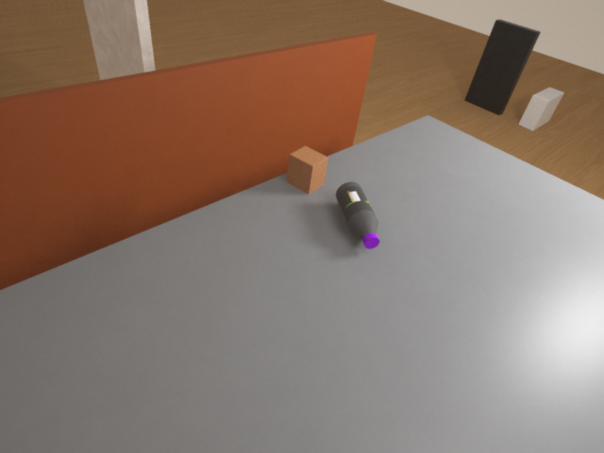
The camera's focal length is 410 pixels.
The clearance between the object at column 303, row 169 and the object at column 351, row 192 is 5.9 centimeters.
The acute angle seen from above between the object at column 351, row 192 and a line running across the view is 79°.
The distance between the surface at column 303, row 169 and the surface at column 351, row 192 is 12.3 centimeters.
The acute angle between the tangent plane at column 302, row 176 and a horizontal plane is 90°.
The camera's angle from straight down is 49°.
